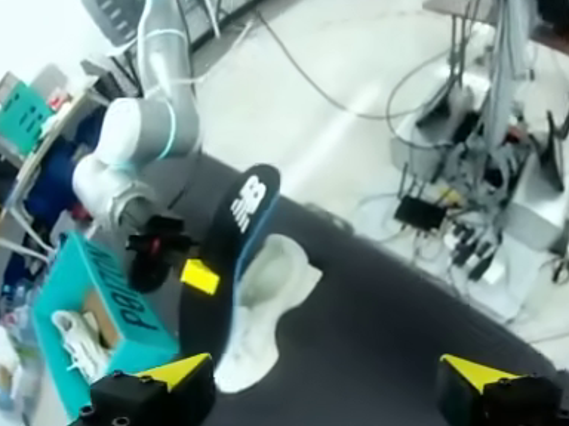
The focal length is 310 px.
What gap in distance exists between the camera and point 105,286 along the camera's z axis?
58.4 centimetres

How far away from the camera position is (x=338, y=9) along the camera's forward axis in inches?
103.63

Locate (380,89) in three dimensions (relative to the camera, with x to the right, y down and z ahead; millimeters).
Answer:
(597, -824, 1871)

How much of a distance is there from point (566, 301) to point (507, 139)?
74.1 cm

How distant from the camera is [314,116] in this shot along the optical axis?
1.94 metres

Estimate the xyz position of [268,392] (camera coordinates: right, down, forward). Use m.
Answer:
(-0.036, 0.314, 0.487)

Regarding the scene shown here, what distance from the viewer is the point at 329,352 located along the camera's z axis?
1.588 feet

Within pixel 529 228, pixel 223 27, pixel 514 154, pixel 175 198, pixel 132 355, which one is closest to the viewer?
pixel 132 355

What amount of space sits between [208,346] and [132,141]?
314 millimetres

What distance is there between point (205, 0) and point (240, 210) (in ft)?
11.25

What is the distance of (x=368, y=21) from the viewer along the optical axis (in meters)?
2.37

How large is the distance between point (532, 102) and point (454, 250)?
1.23 meters

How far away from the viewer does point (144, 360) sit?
20.31 inches

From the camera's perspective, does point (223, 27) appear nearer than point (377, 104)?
No

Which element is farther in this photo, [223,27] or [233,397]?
[223,27]

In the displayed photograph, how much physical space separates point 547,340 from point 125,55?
141.42 inches

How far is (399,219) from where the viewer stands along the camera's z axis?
1226mm

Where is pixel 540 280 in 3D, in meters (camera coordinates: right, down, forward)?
(1.051, 0.259, 0.956)

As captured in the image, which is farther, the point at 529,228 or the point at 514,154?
the point at 514,154

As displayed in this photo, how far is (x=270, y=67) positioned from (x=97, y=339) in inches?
92.72

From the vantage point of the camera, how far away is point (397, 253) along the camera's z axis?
1.18 meters

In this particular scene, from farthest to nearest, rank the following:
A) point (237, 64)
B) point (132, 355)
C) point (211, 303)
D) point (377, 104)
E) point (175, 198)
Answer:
point (237, 64), point (377, 104), point (175, 198), point (132, 355), point (211, 303)

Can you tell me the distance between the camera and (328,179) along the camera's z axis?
1.65 m
